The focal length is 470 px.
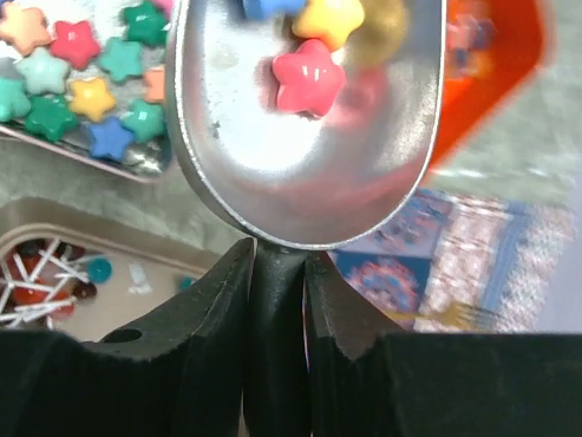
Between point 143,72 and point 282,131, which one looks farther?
point 143,72

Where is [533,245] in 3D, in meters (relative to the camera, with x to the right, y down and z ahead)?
(0.272, 0.030, 0.518)

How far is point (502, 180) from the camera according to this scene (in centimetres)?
46.4

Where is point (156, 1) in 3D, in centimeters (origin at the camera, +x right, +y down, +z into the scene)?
(-7.1, -11.5, 23.9)

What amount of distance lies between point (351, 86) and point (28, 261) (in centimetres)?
20.0

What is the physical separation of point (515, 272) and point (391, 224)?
0.694ft

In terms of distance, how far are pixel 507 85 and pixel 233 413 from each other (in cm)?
34.6

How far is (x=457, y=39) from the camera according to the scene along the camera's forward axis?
36.9cm

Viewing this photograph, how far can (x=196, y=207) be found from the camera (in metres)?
0.300

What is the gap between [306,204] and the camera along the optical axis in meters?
0.124

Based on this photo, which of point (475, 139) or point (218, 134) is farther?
point (475, 139)

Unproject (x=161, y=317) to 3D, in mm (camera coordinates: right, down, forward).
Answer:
(-24, 18, 87)

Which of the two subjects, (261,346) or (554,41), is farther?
(554,41)

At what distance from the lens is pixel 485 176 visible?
447 millimetres

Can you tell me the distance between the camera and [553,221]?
0.522 metres

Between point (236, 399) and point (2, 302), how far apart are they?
191mm

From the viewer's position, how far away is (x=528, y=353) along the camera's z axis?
0.033 metres

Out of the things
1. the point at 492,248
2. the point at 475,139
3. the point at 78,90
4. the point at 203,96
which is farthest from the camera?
the point at 492,248

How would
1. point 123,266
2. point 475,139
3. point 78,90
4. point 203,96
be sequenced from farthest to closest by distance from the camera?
point 475,139 → point 123,266 → point 78,90 → point 203,96

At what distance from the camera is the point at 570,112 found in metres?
0.498

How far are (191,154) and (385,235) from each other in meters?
0.307

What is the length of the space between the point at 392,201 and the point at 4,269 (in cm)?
20.7

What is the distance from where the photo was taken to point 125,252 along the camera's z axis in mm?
266
